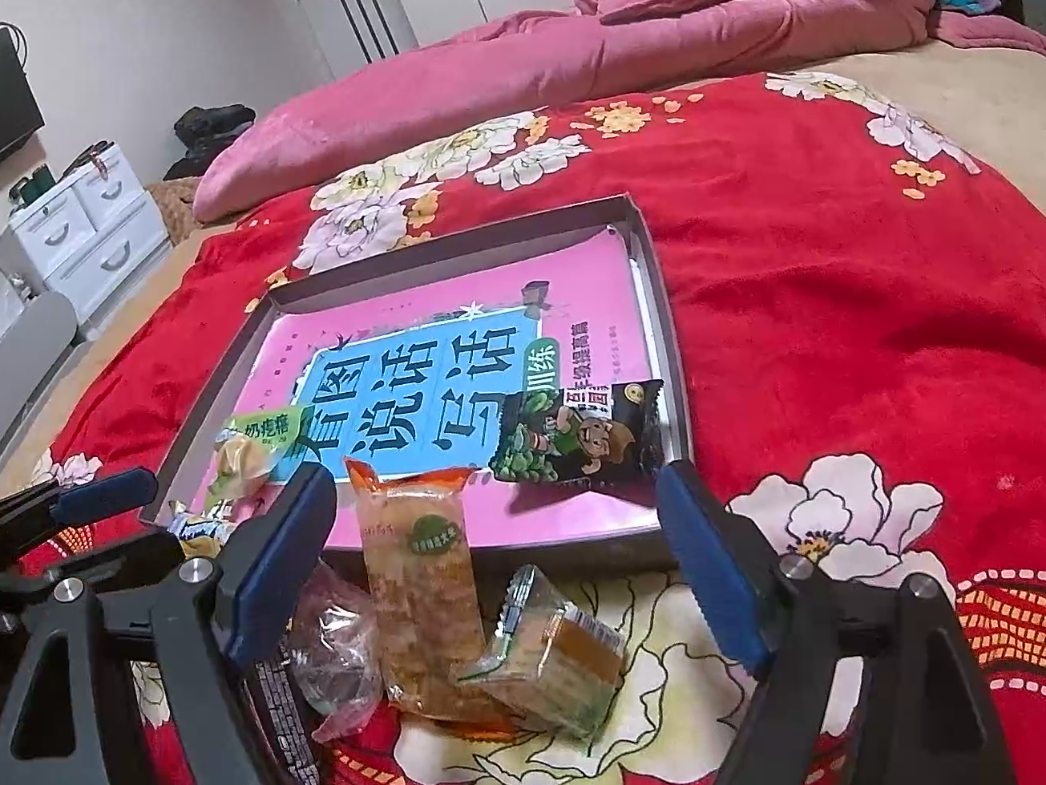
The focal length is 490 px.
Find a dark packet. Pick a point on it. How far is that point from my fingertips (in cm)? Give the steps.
Where the fingertips would meet: at (503, 470), depth ≈ 12.9 cm
Dark packet: at (591, 434), depth ≈ 19.0 cm
Forward = object depth - fingertip depth = 19.0 - 12.9 = 6.1 cm
Right of the fingertips ≈ 3.5 cm
Down from the fingertips ≈ 0.3 cm
Distance = sqrt(forward^2 + right^2 + down^2) = sqrt(6.1^2 + 3.5^2 + 0.3^2) = 7.0 cm
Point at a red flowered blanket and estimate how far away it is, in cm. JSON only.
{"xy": [912, 387], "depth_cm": 16.6}
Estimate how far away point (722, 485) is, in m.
0.17
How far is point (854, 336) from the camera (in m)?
0.20
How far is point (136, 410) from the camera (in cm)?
37.3
